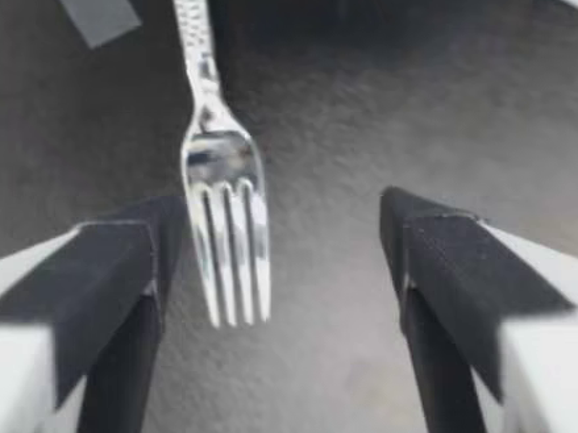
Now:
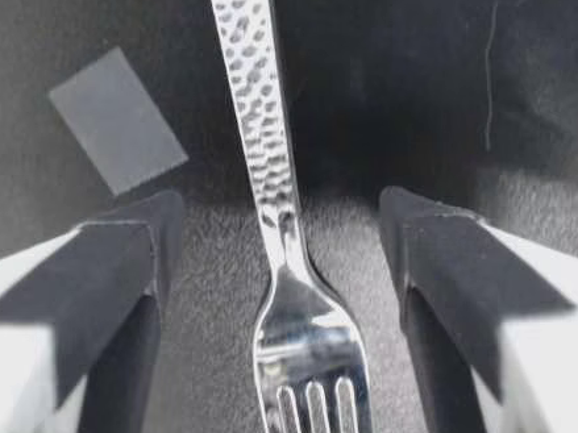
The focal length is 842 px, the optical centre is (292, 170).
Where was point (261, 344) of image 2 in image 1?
[188, 153]
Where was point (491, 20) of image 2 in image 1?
out of view
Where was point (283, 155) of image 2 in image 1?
[202, 15]
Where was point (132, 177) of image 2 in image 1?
[102, 35]
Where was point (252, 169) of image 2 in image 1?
[180, 23]
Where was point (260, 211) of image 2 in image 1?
[185, 51]
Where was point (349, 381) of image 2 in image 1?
[248, 179]
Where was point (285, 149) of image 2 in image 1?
[203, 9]
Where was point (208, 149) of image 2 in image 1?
[154, 16]
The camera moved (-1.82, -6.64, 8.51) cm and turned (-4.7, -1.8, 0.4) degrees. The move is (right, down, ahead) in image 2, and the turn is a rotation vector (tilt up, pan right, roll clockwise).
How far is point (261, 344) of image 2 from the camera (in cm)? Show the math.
In image 1: (188, 153)
Lens distortion: small
With the camera's turn undone = (188, 153) rotated by (4.7, 1.8, -0.4) degrees = (214, 84)
Disparity in y = 84 - 344 = -260 px
Pixels from centre = 84 - 170 = -86 px
Depth = (focal length * move down - pixels from centre * move ahead) / disparity = (842 * (-6.64) - (-86) * 8.51) / (-260) = (-5590.88 - (-731.86)) / (-260) = -4859.02 / (-260) = 18.7 cm
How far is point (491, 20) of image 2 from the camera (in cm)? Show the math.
In image 1: out of view, so can't triangulate
Depth by eye ≈ 16.8 cm
